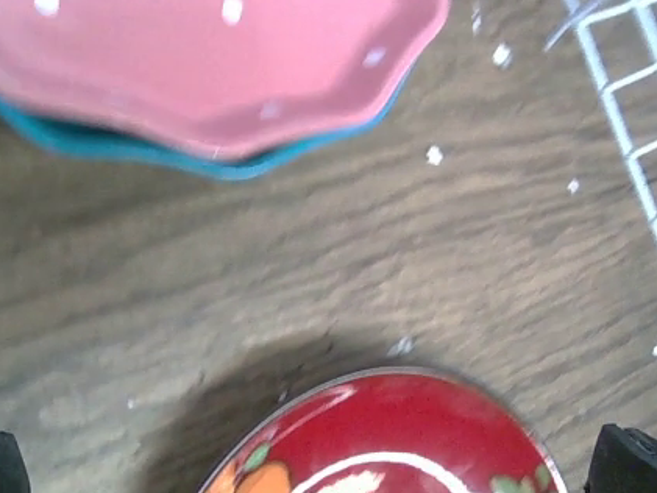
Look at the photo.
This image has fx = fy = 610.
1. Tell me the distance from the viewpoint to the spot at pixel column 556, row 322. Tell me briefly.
Estimated at 25.7 centimetres.
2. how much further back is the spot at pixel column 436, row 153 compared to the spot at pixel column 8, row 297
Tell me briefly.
7.8 centimetres more distance.
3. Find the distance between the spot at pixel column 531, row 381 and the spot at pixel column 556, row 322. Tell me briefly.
Looks like 2.9 centimetres.
